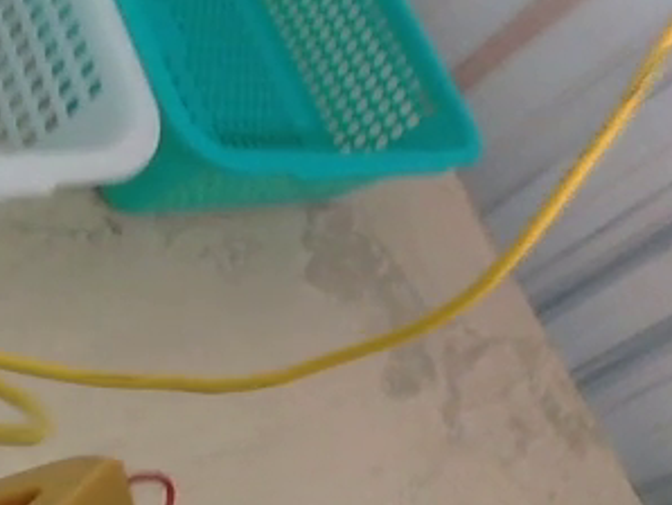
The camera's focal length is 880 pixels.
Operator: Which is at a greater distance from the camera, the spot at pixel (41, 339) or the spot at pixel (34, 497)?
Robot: The spot at pixel (41, 339).
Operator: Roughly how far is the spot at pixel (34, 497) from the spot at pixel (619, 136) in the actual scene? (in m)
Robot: 0.718 m.
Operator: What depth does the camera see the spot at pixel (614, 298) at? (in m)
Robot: 0.761 m.
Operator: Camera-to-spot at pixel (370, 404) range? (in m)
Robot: 0.547 m.
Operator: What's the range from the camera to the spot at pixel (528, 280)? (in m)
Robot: 0.810 m.
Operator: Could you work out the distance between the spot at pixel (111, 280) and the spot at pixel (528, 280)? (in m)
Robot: 0.453 m.
